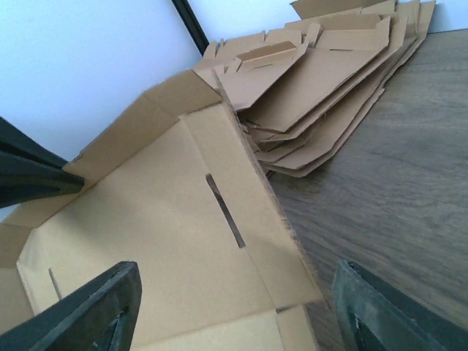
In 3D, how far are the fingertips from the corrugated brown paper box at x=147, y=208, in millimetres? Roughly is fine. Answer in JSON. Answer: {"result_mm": 123}
